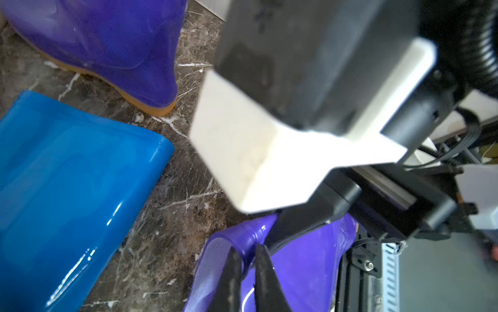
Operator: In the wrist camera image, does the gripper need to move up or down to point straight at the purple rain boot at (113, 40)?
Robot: Up.
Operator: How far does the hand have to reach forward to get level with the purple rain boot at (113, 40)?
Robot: Approx. 5.4 inches.
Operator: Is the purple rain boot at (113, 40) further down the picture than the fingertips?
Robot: No.
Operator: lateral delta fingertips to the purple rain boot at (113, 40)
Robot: Left 5.2 inches.
